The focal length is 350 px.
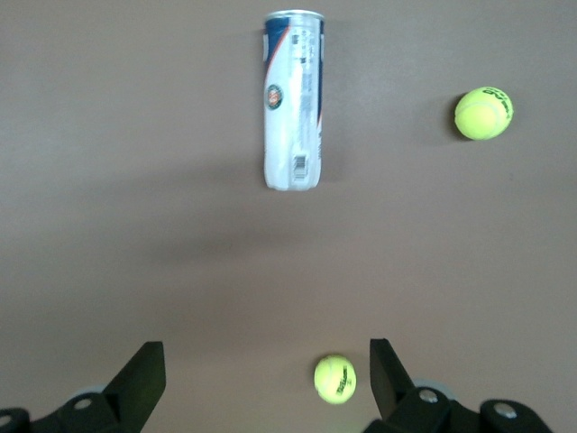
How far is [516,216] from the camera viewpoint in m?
0.521

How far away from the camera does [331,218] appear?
0.528 m

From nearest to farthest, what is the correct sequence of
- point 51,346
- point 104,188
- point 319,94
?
1. point 319,94
2. point 104,188
3. point 51,346

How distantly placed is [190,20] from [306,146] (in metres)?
0.230

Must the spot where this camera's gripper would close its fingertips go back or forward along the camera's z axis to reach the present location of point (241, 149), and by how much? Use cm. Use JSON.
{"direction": "forward", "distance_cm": 33.9}

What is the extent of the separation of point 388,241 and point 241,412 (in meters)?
0.407

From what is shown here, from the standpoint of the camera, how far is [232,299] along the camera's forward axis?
1.861 feet

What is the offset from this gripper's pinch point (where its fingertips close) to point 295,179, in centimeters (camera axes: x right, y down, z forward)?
(1.7, -11.0, 29.1)

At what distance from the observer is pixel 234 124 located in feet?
1.620

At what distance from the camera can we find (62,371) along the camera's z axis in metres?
0.610

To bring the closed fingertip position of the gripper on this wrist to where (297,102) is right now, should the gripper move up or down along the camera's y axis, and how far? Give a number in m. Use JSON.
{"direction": "up", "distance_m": 0.201}

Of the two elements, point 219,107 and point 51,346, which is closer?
point 219,107

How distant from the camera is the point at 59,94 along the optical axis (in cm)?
48.7

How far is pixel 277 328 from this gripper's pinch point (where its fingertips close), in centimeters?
43.4

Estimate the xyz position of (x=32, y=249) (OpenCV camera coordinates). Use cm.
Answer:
(-41.1, 5.0, 55.1)

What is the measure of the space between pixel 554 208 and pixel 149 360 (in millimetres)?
593

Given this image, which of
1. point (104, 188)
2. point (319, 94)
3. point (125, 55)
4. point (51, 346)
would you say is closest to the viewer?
point (319, 94)

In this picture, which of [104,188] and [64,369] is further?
[64,369]

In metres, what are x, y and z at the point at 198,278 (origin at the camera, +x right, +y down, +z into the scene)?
(-0.147, 0.097, 0.558)

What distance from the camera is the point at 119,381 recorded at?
0.384 feet

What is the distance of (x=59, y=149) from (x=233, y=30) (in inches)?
12.09

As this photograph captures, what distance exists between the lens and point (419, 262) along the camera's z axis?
543 mm

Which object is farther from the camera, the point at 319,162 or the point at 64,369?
the point at 64,369

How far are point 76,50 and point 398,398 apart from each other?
22.21 inches

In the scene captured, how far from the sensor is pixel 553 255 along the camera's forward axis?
1.758 ft

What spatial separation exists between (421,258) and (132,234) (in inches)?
17.73

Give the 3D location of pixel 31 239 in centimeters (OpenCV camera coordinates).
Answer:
(-41.0, 3.4, 54.6)
